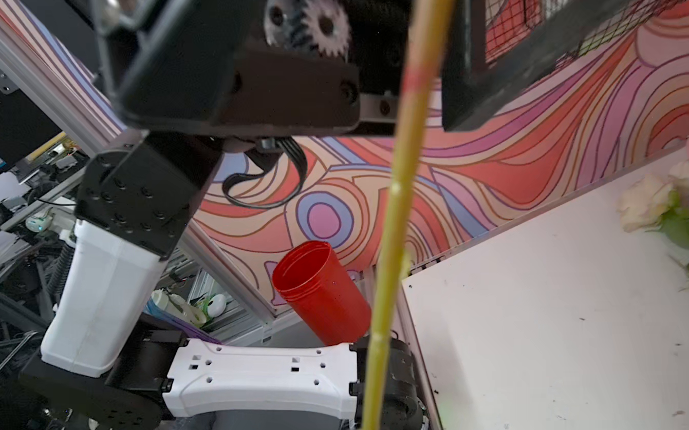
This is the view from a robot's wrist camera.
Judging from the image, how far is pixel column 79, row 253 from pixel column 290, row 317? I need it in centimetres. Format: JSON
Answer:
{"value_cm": 50.2}
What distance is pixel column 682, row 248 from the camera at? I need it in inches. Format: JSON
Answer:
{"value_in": 16.9}
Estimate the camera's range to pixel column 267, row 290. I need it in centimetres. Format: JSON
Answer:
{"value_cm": 71.2}
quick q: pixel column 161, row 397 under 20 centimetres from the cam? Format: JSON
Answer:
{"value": false}
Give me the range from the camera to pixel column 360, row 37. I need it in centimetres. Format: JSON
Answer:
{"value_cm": 13.8}
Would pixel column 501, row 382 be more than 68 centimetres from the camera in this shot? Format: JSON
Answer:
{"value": false}
